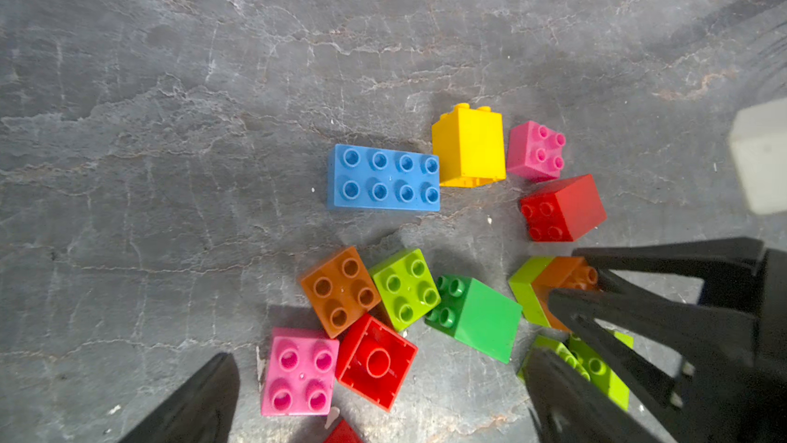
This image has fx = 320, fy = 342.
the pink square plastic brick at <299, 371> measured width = 3.2 centimeters.
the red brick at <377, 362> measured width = 3.7 centimeters.
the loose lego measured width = 3.1 centimeters.
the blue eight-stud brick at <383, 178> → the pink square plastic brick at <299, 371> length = 9.8 centimeters.
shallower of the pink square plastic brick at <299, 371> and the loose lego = The pink square plastic brick.
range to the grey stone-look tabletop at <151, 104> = 15.6 centimeters.
